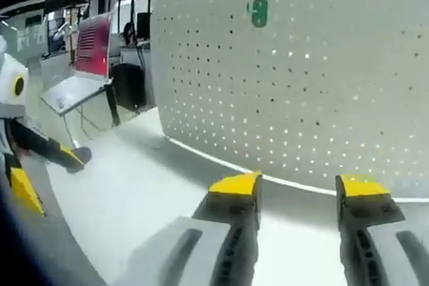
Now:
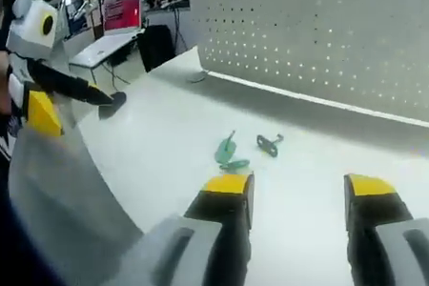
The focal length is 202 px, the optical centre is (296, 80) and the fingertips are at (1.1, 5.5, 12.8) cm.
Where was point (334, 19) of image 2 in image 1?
[296, 94]
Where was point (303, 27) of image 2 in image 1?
[263, 101]
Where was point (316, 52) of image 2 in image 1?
[276, 128]
